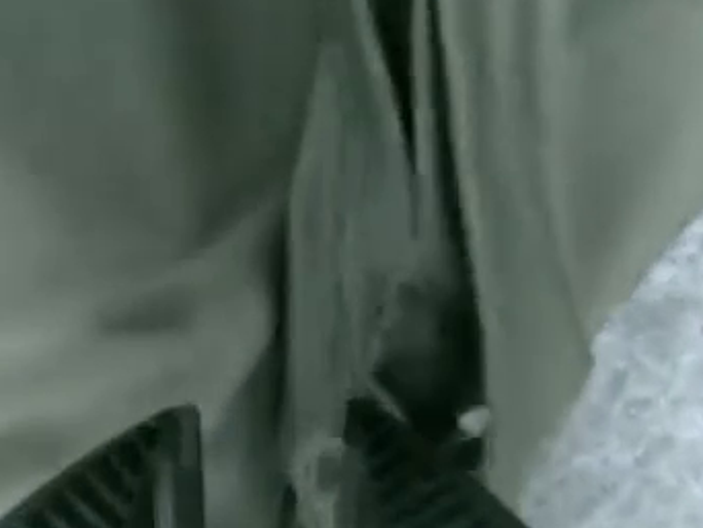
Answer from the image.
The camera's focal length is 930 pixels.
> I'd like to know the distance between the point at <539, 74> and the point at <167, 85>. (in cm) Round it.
5 centimetres
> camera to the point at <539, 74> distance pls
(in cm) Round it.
13 centimetres
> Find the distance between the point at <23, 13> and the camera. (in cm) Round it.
12 centimetres
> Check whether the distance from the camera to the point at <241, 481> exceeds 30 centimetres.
no
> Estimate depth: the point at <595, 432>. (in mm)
166 millimetres
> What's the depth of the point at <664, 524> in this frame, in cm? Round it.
17 centimetres
